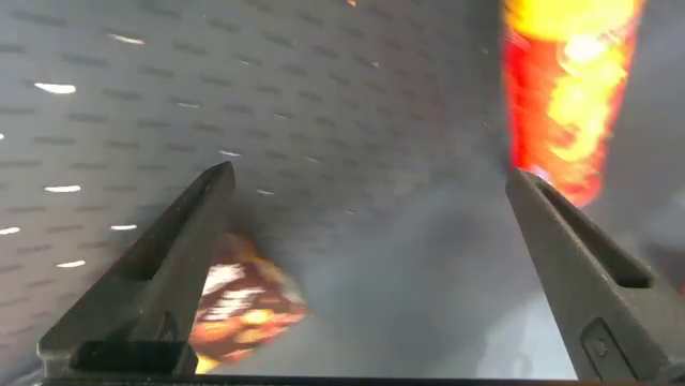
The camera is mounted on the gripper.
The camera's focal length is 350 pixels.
<question>camera to pixel (603, 327) distance pls</question>
<answer>3in</answer>
<question>camera to pixel (30, 75) distance pls</question>
<answer>7in</answer>
<question>camera to pixel (35, 121) distance pls</question>
<answer>8in</answer>
<question>camera to pixel (157, 44) distance pls</question>
<answer>8in</answer>
<question>camera to pixel (505, 242) distance pls</question>
<answer>13in</answer>
<question>camera to pixel (36, 112) distance pls</question>
<answer>8in</answer>
<question>At what distance from the camera does pixel (547, 165) appear?</question>
<answer>11in</answer>
<question>How far from pixel (603, 327) is pixel (36, 112)?</question>
<answer>11in</answer>
